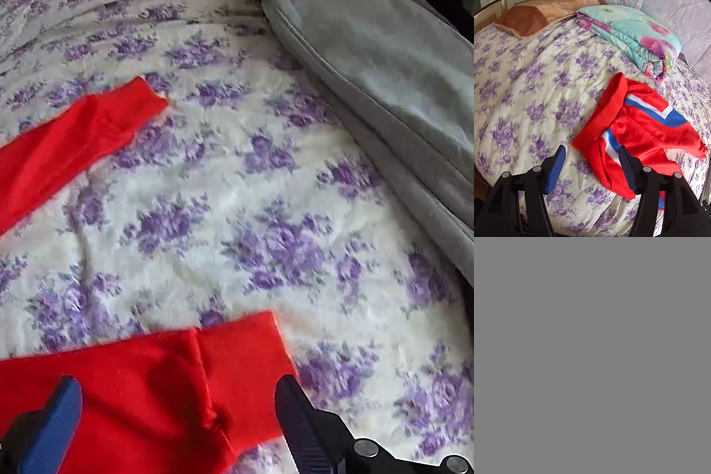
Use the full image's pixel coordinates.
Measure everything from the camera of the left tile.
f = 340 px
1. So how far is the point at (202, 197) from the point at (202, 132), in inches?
About 2.9 inches
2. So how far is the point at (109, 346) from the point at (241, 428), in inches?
About 4.0 inches
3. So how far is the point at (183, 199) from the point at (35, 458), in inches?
About 8.8 inches
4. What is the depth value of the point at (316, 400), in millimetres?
About 190 millimetres
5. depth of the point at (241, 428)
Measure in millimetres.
About 180 millimetres
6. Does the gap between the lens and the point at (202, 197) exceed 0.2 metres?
Yes
